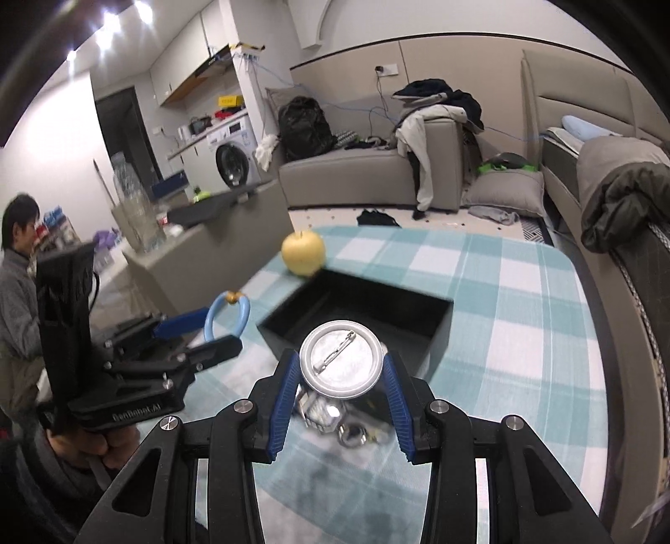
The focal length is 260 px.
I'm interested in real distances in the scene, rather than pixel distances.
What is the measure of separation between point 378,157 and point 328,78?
3.669 feet

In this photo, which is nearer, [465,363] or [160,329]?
[160,329]

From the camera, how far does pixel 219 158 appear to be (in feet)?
6.402

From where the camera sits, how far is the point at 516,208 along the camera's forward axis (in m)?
1.061

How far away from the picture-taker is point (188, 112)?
7.846 feet

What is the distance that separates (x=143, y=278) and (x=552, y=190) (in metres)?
1.734

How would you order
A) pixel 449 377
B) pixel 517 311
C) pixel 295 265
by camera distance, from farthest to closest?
1. pixel 295 265
2. pixel 517 311
3. pixel 449 377

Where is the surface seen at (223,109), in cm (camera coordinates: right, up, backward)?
(-108.4, 164.4, -173.5)

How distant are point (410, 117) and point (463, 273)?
105.5 cm

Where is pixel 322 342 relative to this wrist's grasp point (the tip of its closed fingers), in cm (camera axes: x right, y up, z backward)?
(-1.1, 1.0, -0.2)

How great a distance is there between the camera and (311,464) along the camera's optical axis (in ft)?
0.673

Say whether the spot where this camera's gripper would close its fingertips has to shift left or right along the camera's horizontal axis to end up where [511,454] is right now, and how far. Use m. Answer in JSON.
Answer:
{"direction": "right", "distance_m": 0.048}

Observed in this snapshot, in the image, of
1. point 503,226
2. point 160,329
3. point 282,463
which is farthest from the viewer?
point 503,226

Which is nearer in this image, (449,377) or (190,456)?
(190,456)

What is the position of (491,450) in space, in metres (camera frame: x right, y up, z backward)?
(0.048, -0.052, -0.061)

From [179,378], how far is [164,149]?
12.061 ft

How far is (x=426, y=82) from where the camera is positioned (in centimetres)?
105.4

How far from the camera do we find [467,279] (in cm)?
35.9

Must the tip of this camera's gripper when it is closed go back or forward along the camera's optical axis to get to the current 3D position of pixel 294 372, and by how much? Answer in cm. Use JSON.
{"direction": "back", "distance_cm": 2.3}

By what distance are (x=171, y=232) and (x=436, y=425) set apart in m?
0.517

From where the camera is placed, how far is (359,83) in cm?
151.2

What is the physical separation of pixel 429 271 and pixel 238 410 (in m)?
0.369

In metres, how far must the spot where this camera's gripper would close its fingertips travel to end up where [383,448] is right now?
0.141

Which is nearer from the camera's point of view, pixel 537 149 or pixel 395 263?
pixel 395 263

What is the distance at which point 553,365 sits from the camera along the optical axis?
0.214 meters

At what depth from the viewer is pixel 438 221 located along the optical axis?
123.7 centimetres

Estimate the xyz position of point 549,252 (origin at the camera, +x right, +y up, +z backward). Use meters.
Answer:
(0.380, 0.069, -0.360)
